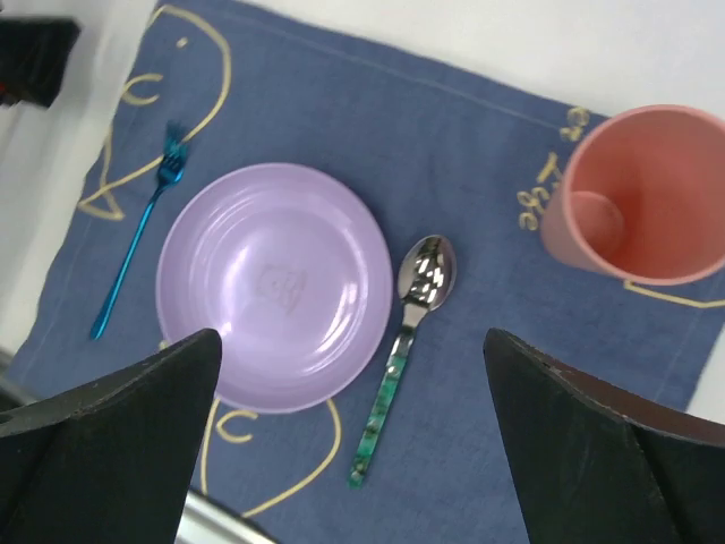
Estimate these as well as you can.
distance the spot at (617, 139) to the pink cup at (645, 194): 6.6 centimetres
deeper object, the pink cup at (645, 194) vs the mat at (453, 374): The mat
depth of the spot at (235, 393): 36.8 centimetres
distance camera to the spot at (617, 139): 24.1 centimetres
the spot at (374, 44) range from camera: 36.5 centimetres
